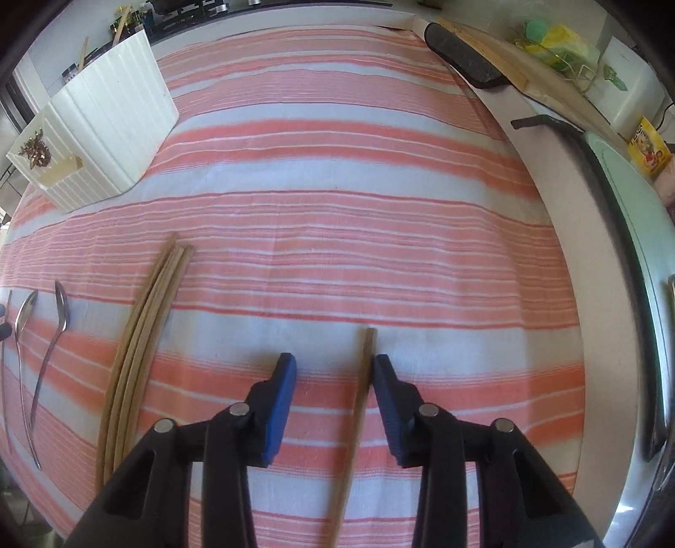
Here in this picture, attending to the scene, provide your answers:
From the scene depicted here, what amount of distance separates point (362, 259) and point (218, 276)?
0.260 ft

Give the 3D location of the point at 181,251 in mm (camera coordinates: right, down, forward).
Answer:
(-93, -25, 139)

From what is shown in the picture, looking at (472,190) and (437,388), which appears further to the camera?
(472,190)

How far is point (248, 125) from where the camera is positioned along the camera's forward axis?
0.176 metres

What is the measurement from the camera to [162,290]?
5.10 inches

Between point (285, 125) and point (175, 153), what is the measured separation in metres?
0.098

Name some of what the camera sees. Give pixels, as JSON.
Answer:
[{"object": "spoons", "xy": [51, 349]}, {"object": "dark pan handle", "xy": [460, 55]}]

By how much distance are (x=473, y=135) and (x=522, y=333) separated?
0.178 meters

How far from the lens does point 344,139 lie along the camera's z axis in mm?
168

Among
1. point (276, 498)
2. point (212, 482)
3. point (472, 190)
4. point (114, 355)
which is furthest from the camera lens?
point (472, 190)

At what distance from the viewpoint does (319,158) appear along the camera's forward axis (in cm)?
16.2

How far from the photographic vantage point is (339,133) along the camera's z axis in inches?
6.73

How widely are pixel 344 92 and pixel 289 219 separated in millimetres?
159

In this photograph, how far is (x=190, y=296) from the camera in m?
0.130

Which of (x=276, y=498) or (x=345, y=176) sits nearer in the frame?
(x=276, y=498)

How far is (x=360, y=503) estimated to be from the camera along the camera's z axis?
96mm

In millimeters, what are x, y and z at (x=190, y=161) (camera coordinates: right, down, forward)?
(-114, -104, 165)

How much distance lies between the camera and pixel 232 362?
11.9cm
